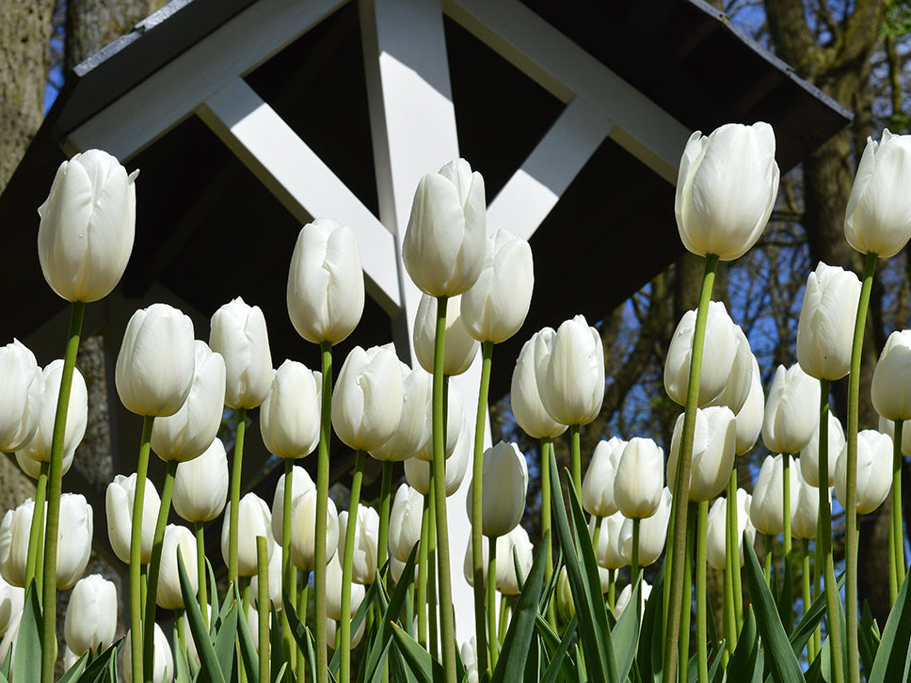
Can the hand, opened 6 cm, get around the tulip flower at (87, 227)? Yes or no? Yes.
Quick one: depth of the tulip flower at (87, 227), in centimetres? The camera is 87.5 cm from the tulip flower at (87, 227).
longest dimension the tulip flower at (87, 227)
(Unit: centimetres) My estimate is 7.6 cm.
